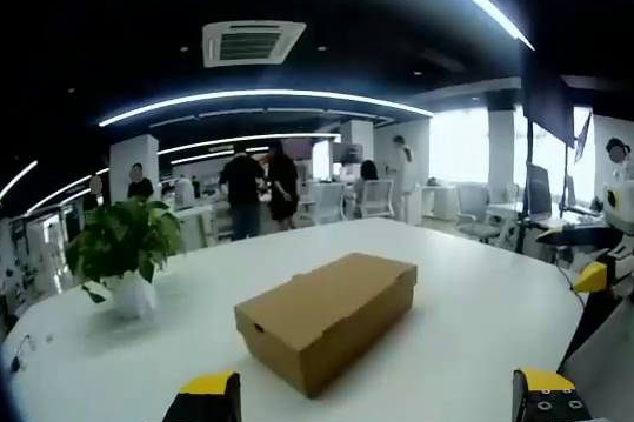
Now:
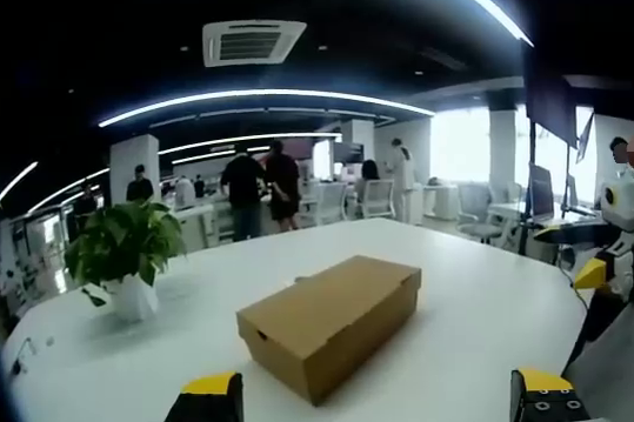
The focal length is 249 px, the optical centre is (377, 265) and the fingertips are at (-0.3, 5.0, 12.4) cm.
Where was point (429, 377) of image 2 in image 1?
[425, 372]
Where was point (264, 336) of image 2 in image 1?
[260, 329]
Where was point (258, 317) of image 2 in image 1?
[255, 311]
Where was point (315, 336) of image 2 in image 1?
[310, 329]
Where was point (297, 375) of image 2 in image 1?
[293, 368]
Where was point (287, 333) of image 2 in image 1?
[284, 325]
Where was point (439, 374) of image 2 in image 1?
[435, 368]
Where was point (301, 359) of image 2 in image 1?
[297, 351]
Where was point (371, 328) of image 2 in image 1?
[367, 322]
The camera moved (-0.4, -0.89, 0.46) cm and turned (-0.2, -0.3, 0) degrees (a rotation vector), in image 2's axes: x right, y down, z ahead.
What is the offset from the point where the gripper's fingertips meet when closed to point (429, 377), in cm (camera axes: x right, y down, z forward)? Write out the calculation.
Match in image 1: (425, 372)
Lens distortion: small
With the camera's turn undone = (425, 372) rotated by (0.2, 0.3, 0) degrees = (426, 371)
Shift in y = 371 − 377 = -6 px, too small to triangulate
Depth ≈ 32.7 cm
Right of the camera ≈ 7.6 cm
Down from the camera ≈ 16.2 cm
From the fingertips = (right, down, depth) − fingertips = (7.6, 16.2, 32.7) − (-0.3, 5.0, 12.4) = (7.9, 11.2, 20.3) cm
Would closing now pinch that exact spot? no
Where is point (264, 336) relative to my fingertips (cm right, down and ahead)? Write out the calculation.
Match in image 1: (260, 329)
Lens distortion: too large to triangulate
Depth ≈ 28.3 cm
Right of the camera ≈ -14.4 cm
Down from the camera ≈ 9.1 cm
From the fingertips = (right, down, depth) − fingertips = (-14.4, 9.1, 28.3) − (-0.3, 5.0, 12.4) = (-14.1, 4.1, 15.9) cm
Would closing now pinch that exact spot? no
